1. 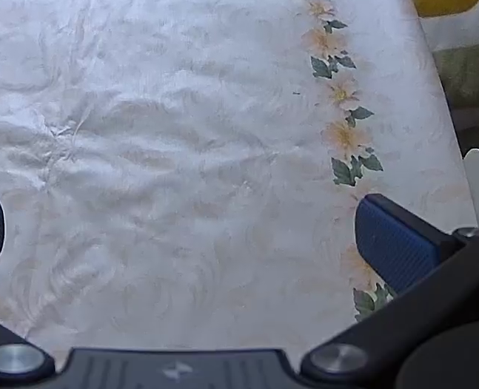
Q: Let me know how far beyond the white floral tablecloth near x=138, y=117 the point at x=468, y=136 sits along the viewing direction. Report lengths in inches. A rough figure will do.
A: 11 inches
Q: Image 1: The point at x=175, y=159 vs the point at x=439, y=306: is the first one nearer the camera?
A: no
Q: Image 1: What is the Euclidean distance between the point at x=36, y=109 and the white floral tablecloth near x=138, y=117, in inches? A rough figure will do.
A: 3 inches
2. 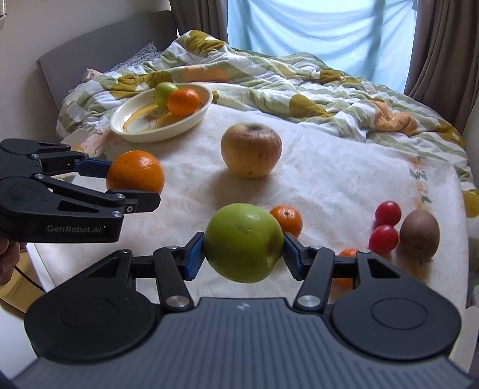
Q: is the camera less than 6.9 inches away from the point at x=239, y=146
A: no
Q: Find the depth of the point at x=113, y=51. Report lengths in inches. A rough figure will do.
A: 40 inches
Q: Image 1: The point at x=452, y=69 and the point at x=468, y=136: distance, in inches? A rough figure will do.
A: 4 inches
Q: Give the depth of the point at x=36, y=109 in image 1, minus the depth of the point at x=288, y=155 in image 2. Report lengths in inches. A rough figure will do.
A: 3 inches
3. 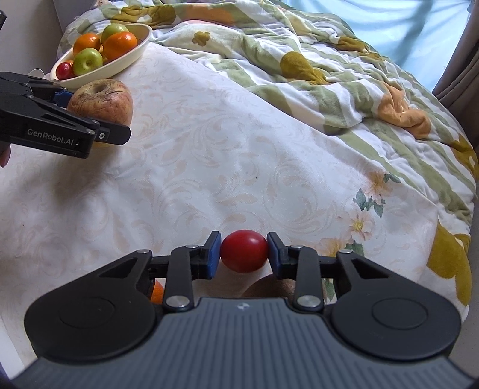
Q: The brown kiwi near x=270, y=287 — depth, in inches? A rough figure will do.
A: 5 inches
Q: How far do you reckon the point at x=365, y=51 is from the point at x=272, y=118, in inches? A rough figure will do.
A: 33 inches
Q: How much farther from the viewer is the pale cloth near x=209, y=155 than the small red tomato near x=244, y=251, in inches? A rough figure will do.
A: 3 inches
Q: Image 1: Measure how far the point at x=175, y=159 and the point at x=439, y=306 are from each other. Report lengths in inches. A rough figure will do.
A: 12 inches
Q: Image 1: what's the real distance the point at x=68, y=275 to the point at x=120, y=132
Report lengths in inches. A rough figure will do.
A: 4 inches
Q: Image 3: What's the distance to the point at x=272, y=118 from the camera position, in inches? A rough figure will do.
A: 10 inches
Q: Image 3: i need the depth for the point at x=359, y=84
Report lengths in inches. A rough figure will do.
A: 20 inches
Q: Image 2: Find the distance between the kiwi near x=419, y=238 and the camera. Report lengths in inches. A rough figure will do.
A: 6 inches
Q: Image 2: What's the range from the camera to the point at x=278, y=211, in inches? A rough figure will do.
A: 8 inches
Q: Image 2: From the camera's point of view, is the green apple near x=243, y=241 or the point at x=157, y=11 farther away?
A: the point at x=157, y=11
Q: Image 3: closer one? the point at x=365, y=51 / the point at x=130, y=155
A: the point at x=130, y=155
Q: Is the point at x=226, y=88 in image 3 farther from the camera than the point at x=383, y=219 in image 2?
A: yes
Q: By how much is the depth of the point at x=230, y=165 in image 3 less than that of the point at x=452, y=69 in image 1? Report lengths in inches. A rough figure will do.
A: 15 inches
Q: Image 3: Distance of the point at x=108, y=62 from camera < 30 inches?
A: yes
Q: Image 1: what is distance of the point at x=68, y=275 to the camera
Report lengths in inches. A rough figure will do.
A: 12 inches
